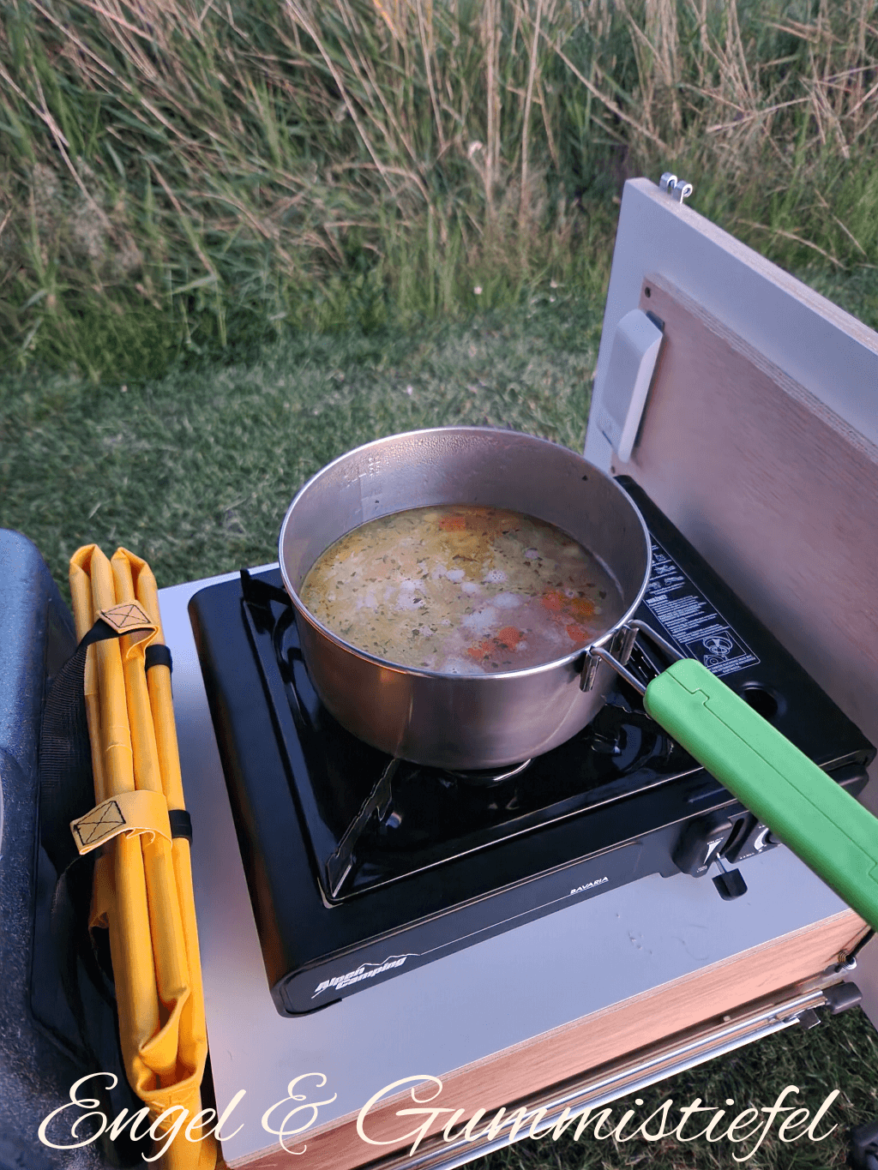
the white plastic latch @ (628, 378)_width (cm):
3
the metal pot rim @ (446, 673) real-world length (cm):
16
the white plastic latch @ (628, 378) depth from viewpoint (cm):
72
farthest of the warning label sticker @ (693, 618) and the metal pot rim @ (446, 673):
warning label sticker
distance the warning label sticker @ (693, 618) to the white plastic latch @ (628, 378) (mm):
198
